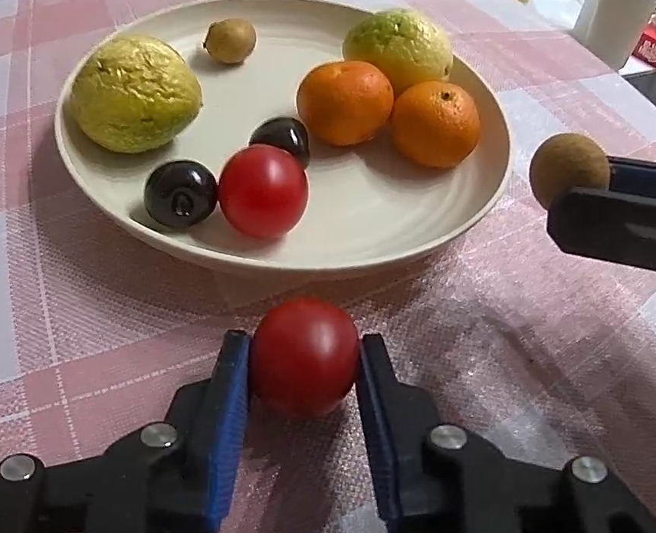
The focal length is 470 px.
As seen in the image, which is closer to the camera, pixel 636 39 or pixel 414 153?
pixel 414 153

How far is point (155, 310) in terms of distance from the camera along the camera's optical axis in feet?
0.572

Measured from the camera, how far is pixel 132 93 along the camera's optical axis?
7.06 inches

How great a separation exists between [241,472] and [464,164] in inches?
7.22

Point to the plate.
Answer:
(470, 212)

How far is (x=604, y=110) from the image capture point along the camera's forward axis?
0.333m

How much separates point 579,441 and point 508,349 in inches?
2.01

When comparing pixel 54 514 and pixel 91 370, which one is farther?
pixel 91 370

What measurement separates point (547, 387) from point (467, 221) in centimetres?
7.7

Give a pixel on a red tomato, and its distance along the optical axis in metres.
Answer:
[303, 366], 0.131 metres

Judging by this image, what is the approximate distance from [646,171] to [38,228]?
0.252 meters

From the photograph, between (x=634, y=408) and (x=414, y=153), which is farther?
(x=414, y=153)

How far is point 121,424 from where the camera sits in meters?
0.145

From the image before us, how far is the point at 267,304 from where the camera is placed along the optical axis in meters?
0.183

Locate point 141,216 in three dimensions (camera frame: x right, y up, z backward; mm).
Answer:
(-80, 21, -190)

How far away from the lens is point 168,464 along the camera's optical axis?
0.077 m

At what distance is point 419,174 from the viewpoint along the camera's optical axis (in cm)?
23.5

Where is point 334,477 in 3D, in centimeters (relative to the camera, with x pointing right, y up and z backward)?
(0.3, -7.1, -14.7)

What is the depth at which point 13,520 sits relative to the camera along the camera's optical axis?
5.4cm
